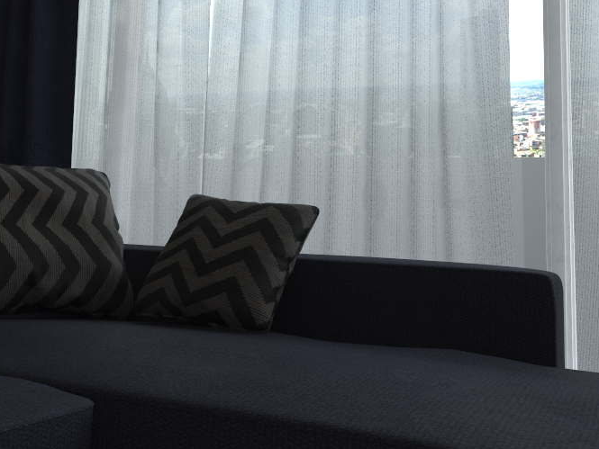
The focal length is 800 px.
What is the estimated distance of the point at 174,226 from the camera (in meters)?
3.04

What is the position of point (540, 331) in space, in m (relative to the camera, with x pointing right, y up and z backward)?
(0.53, -0.23, -1.88)

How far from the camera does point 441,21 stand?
2584mm

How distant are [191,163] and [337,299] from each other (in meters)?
1.14

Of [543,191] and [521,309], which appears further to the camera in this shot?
[543,191]

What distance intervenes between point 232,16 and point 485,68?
38.7 inches

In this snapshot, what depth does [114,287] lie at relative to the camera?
2.17 metres

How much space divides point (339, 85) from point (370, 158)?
292 millimetres

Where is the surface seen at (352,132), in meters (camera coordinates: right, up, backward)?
(0.19, 0.32, -2.78)

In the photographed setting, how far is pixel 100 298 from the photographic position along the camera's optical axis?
2153mm

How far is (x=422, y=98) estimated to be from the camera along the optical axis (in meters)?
2.66

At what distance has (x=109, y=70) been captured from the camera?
311 centimetres

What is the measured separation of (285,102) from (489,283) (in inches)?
48.4

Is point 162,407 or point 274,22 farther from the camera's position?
point 274,22

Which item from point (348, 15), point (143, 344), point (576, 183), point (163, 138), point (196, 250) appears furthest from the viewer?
point (163, 138)

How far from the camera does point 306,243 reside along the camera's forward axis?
2.82m

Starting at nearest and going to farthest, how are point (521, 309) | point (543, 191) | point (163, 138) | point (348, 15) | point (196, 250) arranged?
1. point (521, 309)
2. point (196, 250)
3. point (543, 191)
4. point (348, 15)
5. point (163, 138)

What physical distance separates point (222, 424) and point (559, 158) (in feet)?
5.55

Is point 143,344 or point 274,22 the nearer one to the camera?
point 143,344

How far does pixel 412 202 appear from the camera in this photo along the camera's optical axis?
2.65m

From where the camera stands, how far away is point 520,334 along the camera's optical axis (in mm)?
1892

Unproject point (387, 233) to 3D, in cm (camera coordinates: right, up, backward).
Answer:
(29, -3, -270)

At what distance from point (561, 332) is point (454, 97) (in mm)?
938
